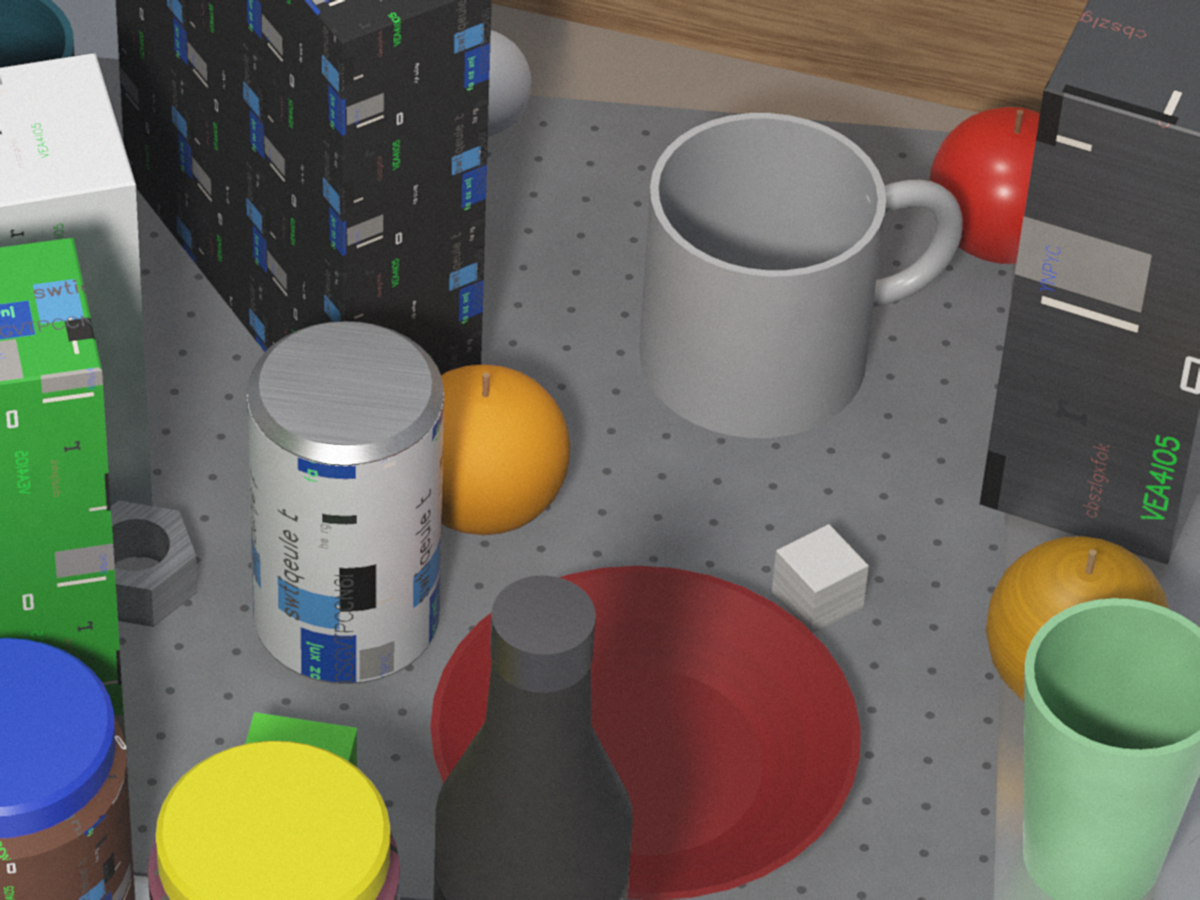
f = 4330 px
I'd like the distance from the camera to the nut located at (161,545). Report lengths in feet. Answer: 5.1 ft.
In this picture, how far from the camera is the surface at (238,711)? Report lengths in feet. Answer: 5.0 ft.
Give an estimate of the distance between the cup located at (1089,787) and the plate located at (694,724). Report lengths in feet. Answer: 0.5 ft.
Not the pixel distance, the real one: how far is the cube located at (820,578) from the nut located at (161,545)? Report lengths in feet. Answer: 0.8 ft.
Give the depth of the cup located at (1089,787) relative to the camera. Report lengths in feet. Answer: 4.6 ft.
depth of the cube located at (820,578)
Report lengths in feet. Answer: 5.0 ft.
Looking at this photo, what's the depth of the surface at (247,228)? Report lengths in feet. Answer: 5.2 ft.
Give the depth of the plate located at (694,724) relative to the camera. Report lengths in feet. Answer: 5.0 ft.
